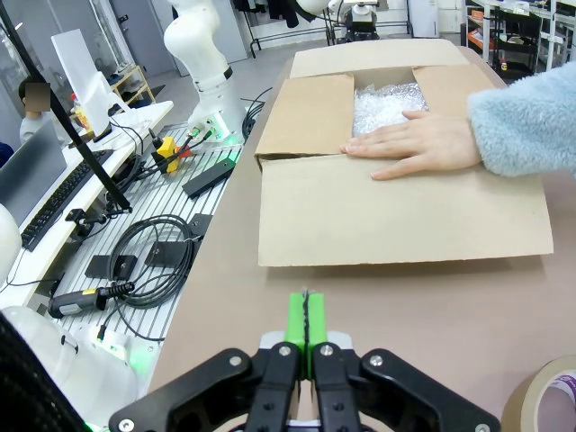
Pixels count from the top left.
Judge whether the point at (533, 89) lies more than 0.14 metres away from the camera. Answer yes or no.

yes

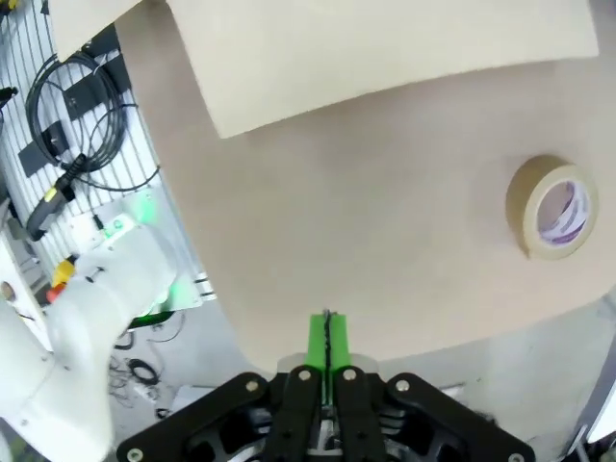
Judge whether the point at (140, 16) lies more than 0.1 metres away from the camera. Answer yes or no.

yes

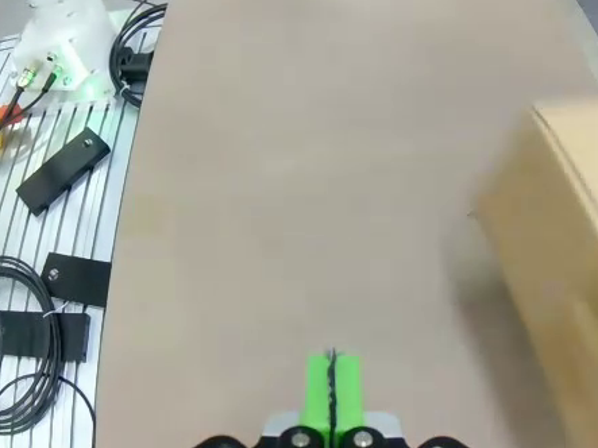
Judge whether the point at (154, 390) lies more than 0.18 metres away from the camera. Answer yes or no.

yes

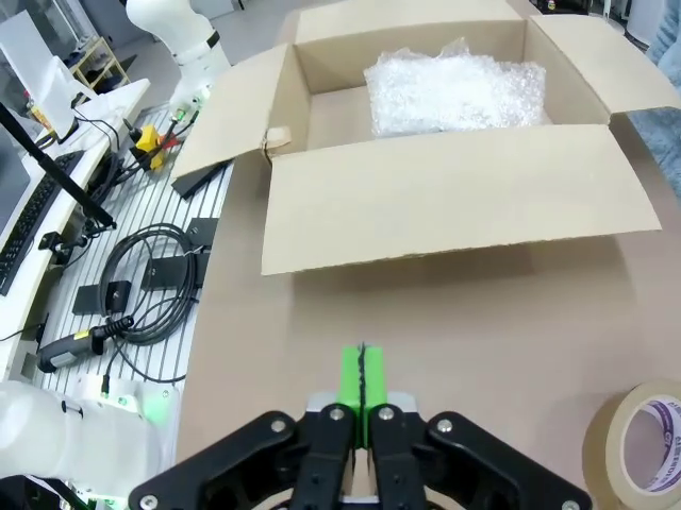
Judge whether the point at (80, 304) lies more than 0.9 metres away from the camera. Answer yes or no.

no

